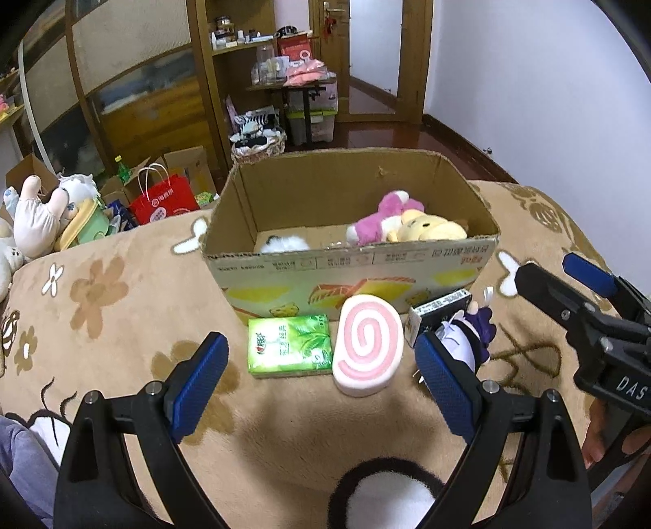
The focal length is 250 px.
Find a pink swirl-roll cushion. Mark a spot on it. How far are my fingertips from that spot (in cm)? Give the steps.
Where the fingertips would meet: at (321, 331), depth ≈ 13.1 cm
Pink swirl-roll cushion: at (368, 344), depth ≈ 18.0 cm
Ahead = object depth − fingertip depth = 18.0 − 13.1 = 4.9 cm
Right of the fingertips ≈ 3.5 cm
Down from the fingertips ≈ 2.4 cm
Straight-line distance = √(ahead² + right² + down²) = √(4.9² + 3.5² + 2.4²) = 6.5 cm
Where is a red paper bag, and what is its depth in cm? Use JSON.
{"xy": [163, 200], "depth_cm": 72.8}
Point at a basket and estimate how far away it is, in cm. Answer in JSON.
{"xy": [258, 147], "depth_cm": 103.0}
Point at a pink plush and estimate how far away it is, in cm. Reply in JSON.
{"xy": [383, 216], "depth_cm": 26.6}
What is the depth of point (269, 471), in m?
0.157
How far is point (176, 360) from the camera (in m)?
0.223
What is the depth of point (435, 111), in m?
1.604
